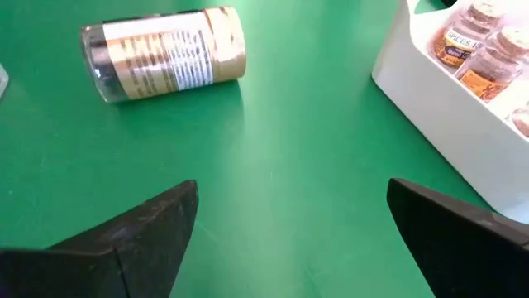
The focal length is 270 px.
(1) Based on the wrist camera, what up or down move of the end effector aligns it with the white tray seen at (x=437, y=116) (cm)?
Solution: 0.7 centimeters up relative to the gripper axis.
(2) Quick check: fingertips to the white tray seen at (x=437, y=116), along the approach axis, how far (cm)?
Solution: Around 10.8 centimeters to go.
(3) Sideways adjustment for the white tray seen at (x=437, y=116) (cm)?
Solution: Looks like 12.4 centimeters right.
